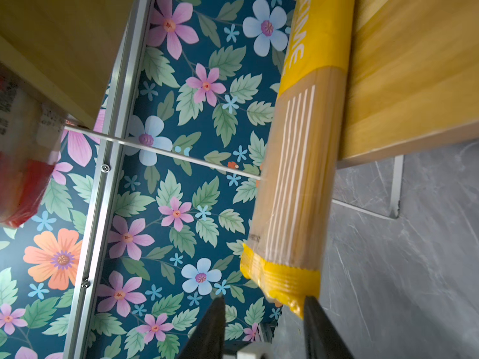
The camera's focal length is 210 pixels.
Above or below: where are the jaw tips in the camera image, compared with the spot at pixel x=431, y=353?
Above
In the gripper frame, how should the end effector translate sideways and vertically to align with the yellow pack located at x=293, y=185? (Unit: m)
Right 0.018 metres, then up 0.034 metres
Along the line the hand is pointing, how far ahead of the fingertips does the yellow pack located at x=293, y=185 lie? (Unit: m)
Around 0.043 metres
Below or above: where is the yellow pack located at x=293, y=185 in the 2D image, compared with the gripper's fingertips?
Above
